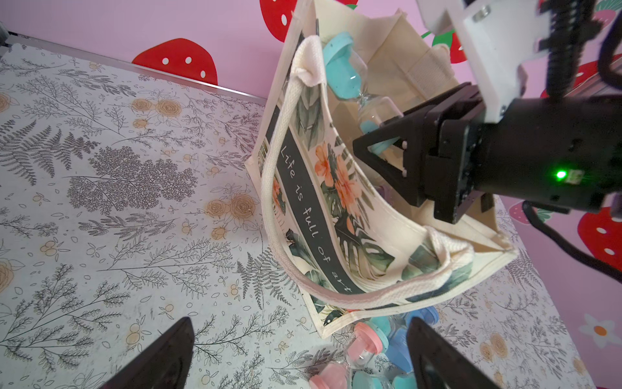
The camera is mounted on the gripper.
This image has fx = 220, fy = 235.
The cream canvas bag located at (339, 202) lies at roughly 181 millimetres from the camera.
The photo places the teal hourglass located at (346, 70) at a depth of 213 millimetres.
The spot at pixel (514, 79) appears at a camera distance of 120 millimetres.
